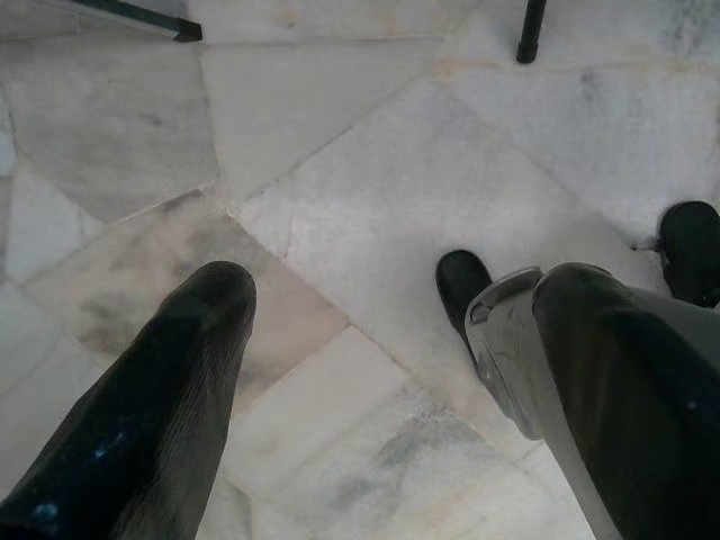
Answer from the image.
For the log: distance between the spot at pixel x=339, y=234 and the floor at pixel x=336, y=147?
about 11.5 centimeters

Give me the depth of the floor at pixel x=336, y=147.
about 60.0 centimeters

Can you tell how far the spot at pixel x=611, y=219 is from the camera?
about 58.1 centimeters

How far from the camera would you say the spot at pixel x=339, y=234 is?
about 60.9 centimeters

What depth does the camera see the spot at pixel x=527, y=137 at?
about 57.9 centimeters

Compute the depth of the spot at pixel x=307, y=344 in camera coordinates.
about 62.2 centimeters

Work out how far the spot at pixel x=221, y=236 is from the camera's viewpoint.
about 62.2 centimeters

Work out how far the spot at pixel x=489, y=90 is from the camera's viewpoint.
about 57.6 centimeters

